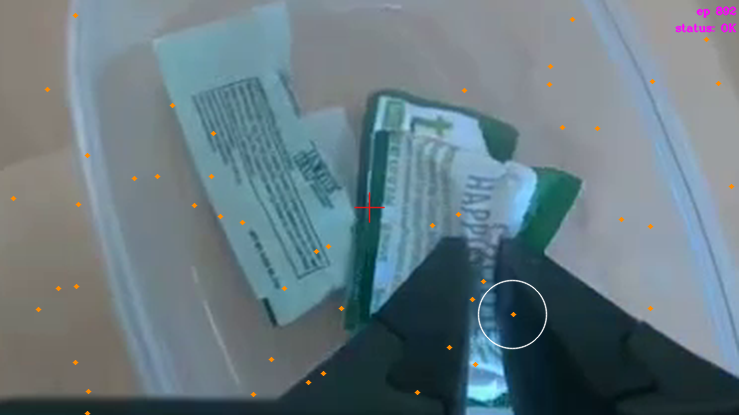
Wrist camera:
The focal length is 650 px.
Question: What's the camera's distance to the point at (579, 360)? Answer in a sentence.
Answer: It's roughly 6.8cm from the lens.

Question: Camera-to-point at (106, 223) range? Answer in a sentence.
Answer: It's 12.5cm away.

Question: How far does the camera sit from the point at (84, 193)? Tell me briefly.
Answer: Roughly 12.5cm from the viewpoint.

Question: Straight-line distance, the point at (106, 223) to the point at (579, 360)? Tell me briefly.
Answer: Straight line: 9.2cm.

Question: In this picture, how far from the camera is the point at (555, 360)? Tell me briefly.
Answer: 7.6cm or so.

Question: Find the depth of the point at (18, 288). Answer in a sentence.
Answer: It's 12.1cm away.

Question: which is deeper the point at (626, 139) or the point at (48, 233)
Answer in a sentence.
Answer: The point at (626, 139) is the farther one.

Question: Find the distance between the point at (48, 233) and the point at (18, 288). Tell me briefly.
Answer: Close to 1.1cm.

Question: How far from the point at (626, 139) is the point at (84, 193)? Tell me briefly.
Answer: Close to 12.7cm.

